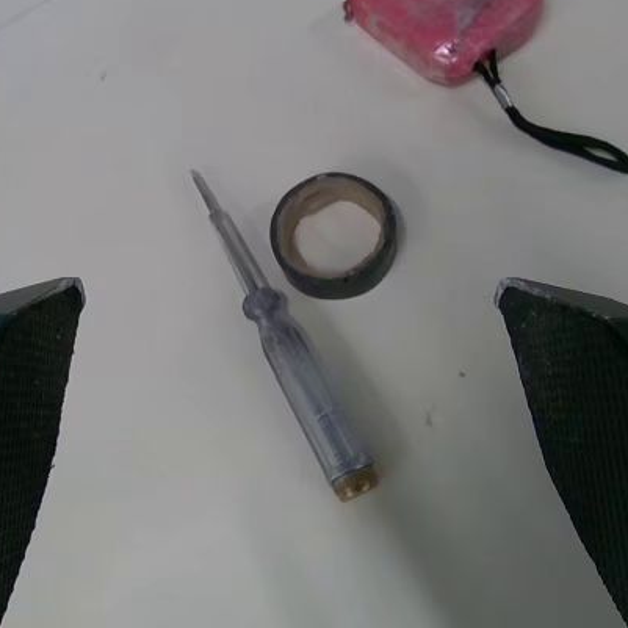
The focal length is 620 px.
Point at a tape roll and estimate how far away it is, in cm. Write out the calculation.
Location: (317, 193)
Edges: (271, 235), (397, 235)
Size in the image = 397 - 271 = 126 px
Physical size: about 4.2 cm
Depth = focal length * physical size / size in the image = 620 * 4.2 / 126 = 20.7 cm
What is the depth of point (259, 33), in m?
0.271
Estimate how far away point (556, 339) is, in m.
0.086
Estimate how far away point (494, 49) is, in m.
0.220
